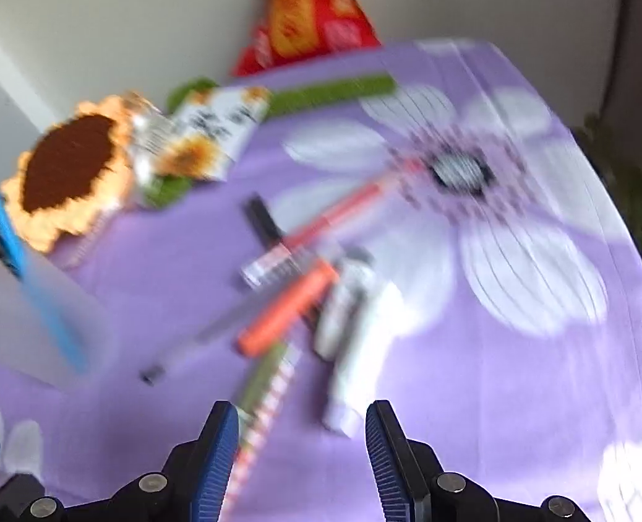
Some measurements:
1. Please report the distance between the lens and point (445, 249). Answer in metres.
It's 0.219 metres away.
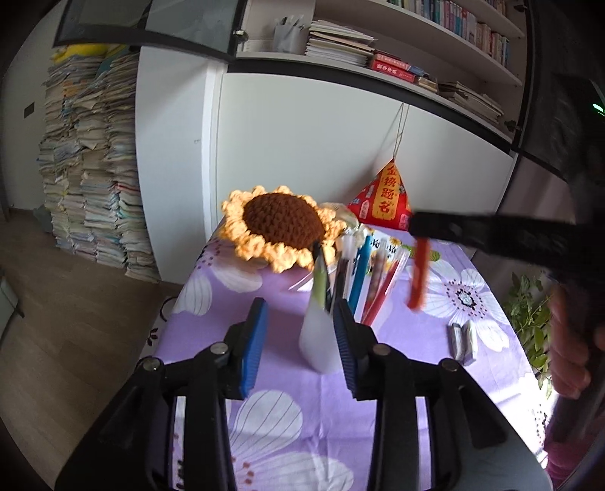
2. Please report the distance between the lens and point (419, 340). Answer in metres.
It's 0.275 metres away.
